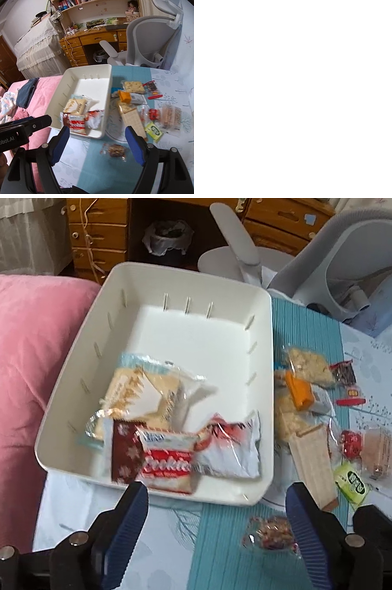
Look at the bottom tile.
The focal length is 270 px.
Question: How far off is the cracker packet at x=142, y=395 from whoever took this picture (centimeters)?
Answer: 32.4 cm.

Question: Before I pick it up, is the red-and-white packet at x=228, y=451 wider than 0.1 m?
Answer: No.

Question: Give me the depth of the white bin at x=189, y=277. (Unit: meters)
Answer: 0.365 m.

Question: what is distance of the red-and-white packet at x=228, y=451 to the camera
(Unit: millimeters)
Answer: 285 mm.

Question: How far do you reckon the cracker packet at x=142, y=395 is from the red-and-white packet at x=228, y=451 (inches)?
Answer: 5.1 in.

